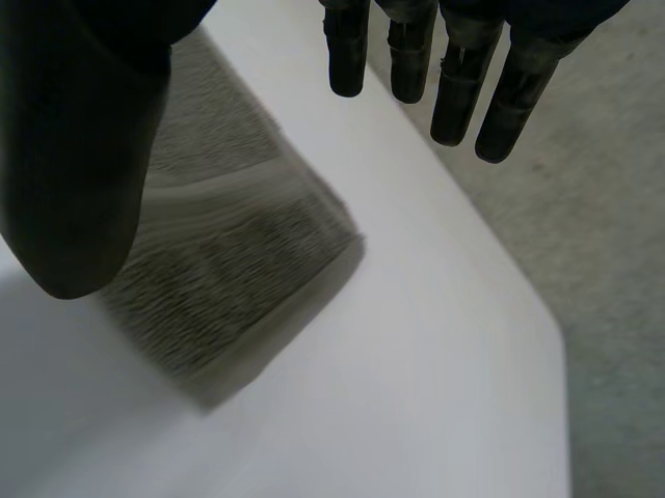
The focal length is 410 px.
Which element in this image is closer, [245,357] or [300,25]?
[245,357]

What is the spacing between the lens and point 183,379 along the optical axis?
18.5cm

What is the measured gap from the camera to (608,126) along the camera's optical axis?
0.533m

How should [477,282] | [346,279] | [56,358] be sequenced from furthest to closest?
1. [477,282]
2. [346,279]
3. [56,358]

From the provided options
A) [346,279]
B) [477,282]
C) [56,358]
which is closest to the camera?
[56,358]

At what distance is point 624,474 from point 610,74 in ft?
2.108

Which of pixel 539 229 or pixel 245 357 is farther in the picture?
pixel 539 229

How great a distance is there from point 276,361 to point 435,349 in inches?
6.49

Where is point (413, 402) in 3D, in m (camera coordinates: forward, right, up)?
(0.281, 0.058, -0.108)

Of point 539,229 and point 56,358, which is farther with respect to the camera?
point 539,229

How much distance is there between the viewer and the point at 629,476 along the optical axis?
68.0 centimetres

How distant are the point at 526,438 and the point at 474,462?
0.363 ft

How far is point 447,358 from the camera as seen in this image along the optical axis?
0.343 meters

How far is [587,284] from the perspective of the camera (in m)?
0.610

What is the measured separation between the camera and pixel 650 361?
23.77 inches

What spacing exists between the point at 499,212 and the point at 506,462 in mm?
400

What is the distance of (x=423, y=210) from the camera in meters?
0.489

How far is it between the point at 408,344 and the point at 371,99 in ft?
1.264

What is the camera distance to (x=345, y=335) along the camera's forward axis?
27.0 cm

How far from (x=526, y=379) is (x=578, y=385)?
31.2 cm

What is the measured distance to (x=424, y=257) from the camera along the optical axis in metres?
0.413

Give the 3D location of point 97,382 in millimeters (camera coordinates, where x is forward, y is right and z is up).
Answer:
(161, -92, -54)

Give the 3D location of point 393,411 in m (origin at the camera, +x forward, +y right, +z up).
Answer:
(0.262, 0.041, -0.107)
